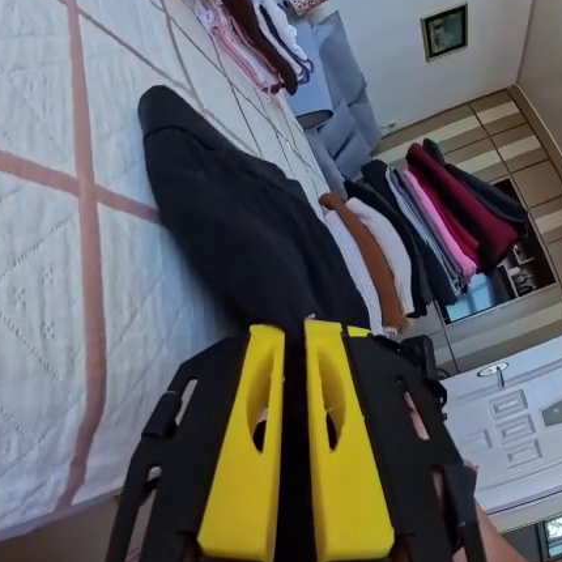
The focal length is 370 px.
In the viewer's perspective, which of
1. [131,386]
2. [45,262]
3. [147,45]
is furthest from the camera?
[147,45]

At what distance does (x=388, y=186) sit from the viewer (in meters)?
0.938

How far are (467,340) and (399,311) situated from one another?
12.280ft

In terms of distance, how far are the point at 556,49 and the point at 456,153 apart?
1.856m

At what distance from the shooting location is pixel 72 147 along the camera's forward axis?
211 millimetres

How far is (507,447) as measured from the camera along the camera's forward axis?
2.179 metres

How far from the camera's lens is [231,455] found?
0.074 m

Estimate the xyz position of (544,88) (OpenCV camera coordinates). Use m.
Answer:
(3.134, -2.444, 3.437)

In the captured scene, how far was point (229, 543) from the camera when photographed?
5.6cm

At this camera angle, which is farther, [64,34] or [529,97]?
[529,97]

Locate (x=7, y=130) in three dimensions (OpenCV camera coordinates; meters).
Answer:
(-0.152, -0.089, 0.163)

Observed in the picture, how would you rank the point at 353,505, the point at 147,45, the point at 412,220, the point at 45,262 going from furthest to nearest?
1. the point at 412,220
2. the point at 147,45
3. the point at 45,262
4. the point at 353,505

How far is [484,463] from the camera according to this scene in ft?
7.253

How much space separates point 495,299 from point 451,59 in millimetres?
2852

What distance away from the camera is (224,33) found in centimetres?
76.5

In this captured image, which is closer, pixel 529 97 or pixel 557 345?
pixel 557 345

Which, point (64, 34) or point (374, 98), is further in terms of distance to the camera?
point (374, 98)

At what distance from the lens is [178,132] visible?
28.2 centimetres

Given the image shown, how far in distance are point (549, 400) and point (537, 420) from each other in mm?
168

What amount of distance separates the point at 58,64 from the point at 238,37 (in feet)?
2.335

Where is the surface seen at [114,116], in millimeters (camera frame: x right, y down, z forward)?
(-135, -137, 269)

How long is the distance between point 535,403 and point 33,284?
116.07 inches

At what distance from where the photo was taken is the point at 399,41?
3131 mm
